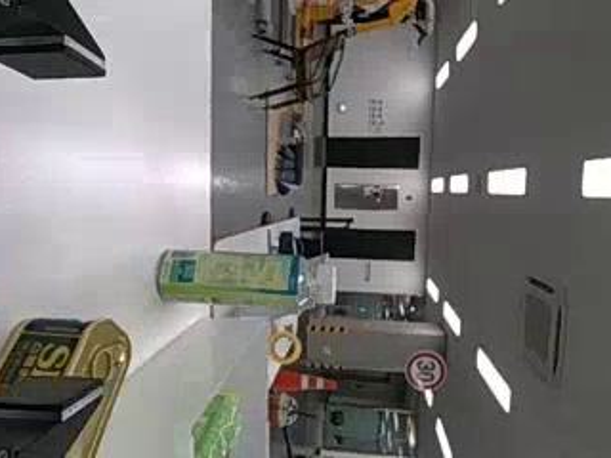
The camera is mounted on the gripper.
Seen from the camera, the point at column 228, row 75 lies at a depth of 3.4 meters.
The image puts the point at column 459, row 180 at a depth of 7.4 meters.
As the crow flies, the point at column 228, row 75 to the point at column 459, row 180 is 5.3 meters.
